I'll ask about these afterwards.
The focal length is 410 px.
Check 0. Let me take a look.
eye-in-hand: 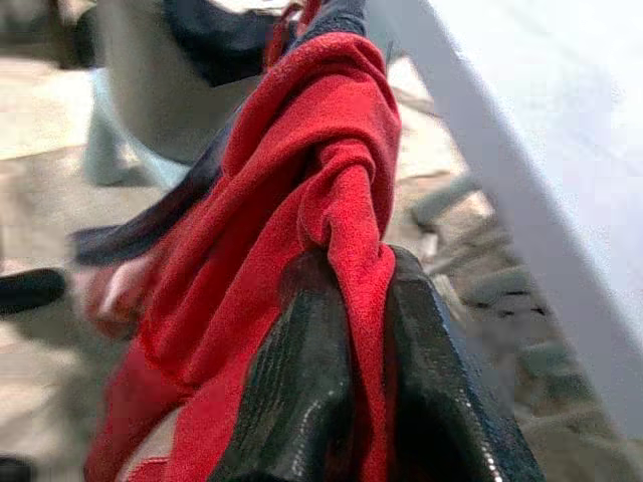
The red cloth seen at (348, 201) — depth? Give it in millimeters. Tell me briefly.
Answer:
That's 78 mm.
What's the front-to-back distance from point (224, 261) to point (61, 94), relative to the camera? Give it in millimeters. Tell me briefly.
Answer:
Point (61, 94) sits 819 mm further back.
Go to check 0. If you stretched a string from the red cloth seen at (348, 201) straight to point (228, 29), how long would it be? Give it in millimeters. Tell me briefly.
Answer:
Close to 366 mm.
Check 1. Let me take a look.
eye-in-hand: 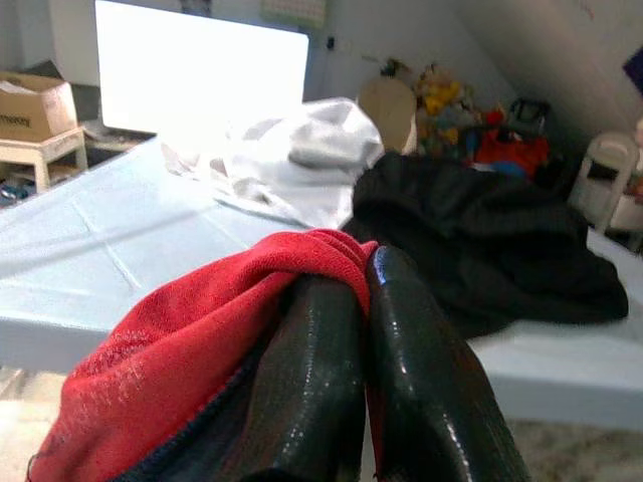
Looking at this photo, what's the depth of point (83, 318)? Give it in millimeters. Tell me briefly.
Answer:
It's about 250 mm away.
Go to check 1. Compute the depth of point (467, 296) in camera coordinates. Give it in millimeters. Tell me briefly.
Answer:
That's 314 mm.
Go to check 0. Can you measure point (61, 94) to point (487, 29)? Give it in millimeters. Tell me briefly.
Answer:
They're about 993 mm apart.
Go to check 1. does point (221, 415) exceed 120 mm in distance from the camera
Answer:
no
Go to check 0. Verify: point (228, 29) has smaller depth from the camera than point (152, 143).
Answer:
yes
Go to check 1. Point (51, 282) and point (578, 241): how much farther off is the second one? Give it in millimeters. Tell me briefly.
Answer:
Something like 90 mm.
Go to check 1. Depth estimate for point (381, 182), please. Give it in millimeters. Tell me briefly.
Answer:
378 mm or so.
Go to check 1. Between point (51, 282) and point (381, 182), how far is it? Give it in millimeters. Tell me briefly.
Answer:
Around 275 mm.
